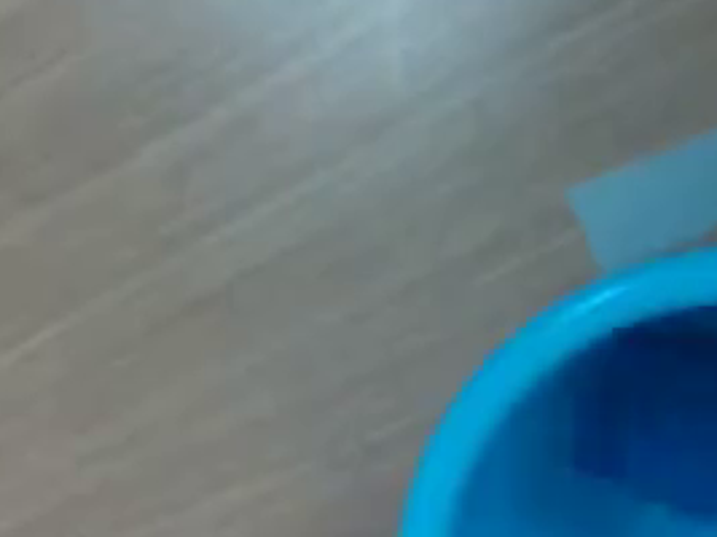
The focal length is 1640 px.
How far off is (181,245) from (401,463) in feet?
0.194

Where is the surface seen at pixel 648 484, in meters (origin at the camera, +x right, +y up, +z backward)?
(0.050, -0.037, -0.282)

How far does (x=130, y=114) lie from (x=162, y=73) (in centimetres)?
1.0

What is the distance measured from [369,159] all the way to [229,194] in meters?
0.028

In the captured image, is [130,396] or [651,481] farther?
[130,396]

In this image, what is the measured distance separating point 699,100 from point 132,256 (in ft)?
0.368

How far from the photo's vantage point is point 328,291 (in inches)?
12.21

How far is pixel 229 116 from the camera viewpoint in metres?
0.310

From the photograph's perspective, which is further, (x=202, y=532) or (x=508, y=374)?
(x=202, y=532)

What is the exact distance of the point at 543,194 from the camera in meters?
0.297

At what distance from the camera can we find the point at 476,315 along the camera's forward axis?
0.304m

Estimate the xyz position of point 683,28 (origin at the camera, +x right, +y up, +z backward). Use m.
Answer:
(0.057, 0.043, -0.287)

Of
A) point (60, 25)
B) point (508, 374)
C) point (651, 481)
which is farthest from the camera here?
point (60, 25)

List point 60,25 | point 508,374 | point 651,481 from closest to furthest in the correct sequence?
point 508,374 < point 651,481 < point 60,25

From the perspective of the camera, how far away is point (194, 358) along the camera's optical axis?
0.319 metres

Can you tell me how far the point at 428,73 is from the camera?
11.79 inches

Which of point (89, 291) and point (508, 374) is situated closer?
point (508, 374)

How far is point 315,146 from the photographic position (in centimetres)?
30.7

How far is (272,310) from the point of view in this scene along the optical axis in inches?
12.35

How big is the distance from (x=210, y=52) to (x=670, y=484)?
4.56 inches

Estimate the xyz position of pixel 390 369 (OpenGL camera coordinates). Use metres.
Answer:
(0.006, -0.019, -0.309)

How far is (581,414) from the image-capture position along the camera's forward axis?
11.15 inches
